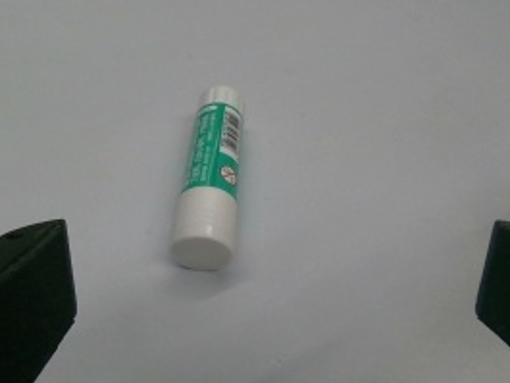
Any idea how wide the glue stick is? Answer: about 0.022m
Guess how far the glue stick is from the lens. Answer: about 0.162m
